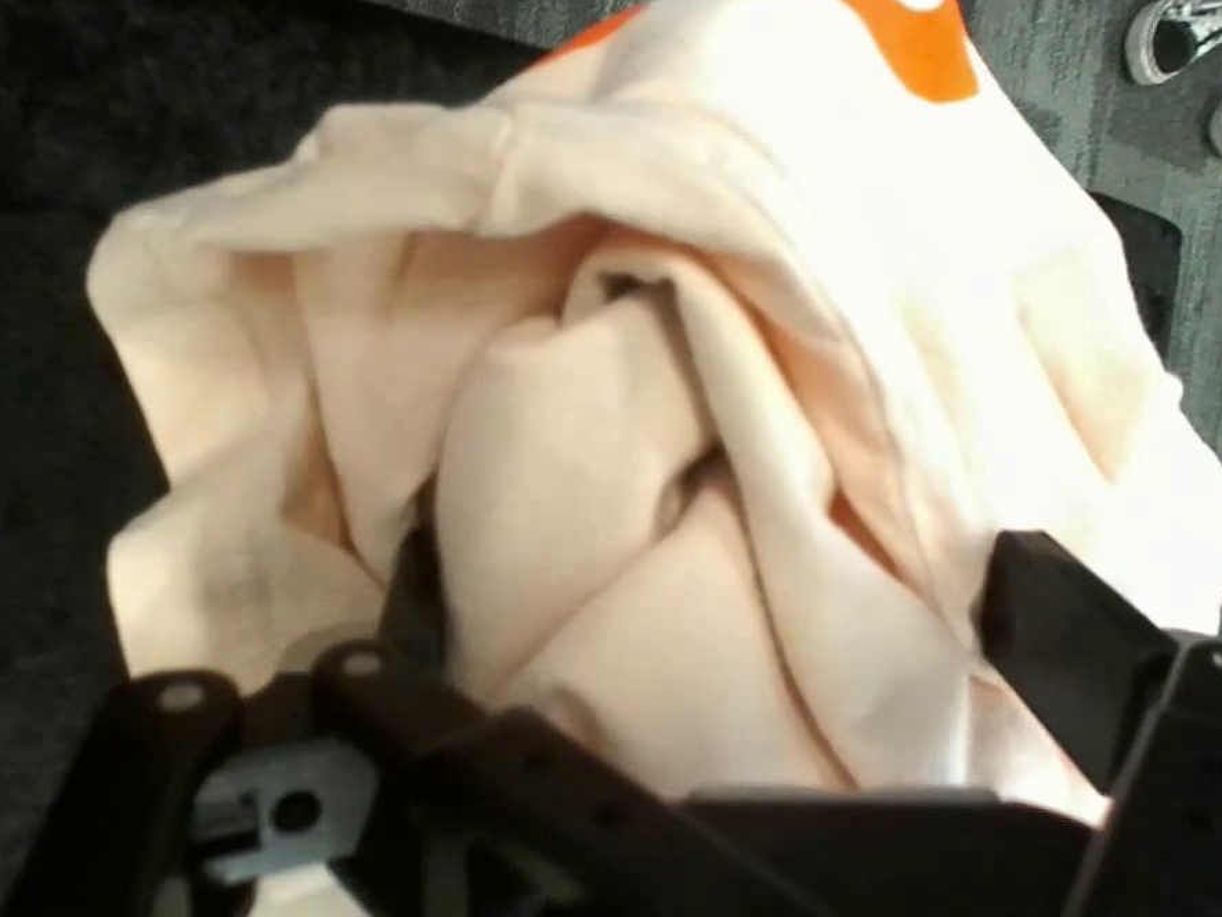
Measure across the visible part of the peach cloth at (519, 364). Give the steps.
Physical span ≈ 18.5 cm
Edges: (115, 344), (1178, 398)
Span in pixels = √((1178 - 115)² + (398 - 344)²) = 1064 px
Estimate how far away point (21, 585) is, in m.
0.156
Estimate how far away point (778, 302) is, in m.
0.138
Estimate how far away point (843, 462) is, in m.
0.145
